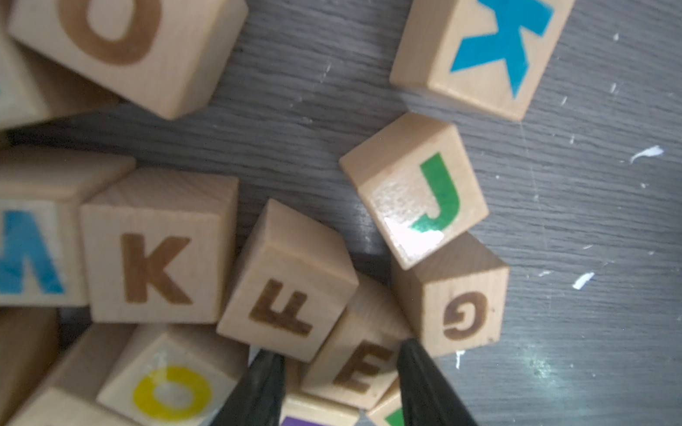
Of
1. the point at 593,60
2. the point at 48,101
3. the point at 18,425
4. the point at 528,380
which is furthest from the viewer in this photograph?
the point at 528,380

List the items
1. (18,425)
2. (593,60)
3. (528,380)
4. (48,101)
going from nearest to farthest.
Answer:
1. (48,101)
2. (18,425)
3. (593,60)
4. (528,380)

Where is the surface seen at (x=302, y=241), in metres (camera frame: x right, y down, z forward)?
(-0.011, 0.007, 0.083)

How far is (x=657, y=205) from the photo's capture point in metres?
0.136

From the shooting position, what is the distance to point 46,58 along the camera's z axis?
54 mm

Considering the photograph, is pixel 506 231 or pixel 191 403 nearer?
pixel 191 403

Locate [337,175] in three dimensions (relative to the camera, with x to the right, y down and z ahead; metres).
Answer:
(-0.001, -0.012, 0.100)

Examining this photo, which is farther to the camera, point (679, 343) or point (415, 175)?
point (679, 343)

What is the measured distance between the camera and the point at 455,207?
0.260 feet

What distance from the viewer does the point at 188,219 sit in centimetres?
6.6

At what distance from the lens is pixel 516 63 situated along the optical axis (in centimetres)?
6.8

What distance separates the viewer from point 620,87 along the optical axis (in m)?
0.109

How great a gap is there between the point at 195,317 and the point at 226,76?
6.3 centimetres

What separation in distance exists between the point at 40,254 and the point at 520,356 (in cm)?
19.1

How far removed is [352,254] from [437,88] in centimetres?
6.5

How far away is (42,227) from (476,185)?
10.2 centimetres

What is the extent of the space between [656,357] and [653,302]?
0.045 meters

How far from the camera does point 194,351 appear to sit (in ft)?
0.265

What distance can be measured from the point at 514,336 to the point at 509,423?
0.062 m

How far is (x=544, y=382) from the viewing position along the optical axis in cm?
16.8

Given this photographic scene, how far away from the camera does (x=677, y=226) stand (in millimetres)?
143

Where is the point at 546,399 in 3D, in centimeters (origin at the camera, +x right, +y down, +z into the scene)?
(11.6, 9.8, 17.4)
